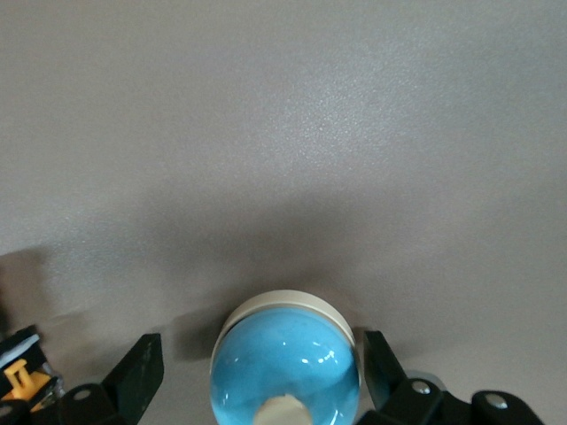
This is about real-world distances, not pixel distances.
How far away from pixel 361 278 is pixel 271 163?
0.063 m

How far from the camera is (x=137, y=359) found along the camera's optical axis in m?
0.126

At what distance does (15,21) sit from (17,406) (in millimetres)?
145

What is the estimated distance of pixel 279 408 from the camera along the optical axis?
0.368 ft

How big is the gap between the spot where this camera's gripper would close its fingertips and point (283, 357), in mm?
46

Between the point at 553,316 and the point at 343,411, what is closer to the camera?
the point at 343,411

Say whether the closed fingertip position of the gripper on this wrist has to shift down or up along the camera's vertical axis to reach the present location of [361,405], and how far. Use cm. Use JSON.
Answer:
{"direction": "down", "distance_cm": 2.7}

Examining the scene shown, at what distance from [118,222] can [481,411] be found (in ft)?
0.480

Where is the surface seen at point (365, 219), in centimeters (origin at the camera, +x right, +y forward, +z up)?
(3.4, 14.6, -0.2)

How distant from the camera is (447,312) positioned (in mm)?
149

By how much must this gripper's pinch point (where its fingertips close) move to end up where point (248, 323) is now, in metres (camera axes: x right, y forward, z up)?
(-0.003, -0.031, 0.017)

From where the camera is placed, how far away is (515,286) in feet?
0.484

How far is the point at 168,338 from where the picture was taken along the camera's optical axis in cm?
15.3

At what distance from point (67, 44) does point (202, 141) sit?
0.223 ft

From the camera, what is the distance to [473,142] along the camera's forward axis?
0.141 metres

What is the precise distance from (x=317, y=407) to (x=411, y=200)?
88 mm

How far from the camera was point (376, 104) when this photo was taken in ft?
0.460

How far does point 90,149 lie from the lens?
0.145m

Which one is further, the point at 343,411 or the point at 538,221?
the point at 538,221

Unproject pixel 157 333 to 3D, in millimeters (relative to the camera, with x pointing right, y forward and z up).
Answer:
(-57, 153, -54)

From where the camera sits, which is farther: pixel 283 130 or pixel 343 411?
pixel 283 130

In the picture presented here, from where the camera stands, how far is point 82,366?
155mm

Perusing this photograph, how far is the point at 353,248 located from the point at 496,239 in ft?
0.200

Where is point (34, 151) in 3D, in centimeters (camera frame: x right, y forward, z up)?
(-10.8, 14.5, 2.7)

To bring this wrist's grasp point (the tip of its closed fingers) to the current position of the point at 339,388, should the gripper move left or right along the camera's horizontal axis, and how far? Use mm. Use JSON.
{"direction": "right", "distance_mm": 30}
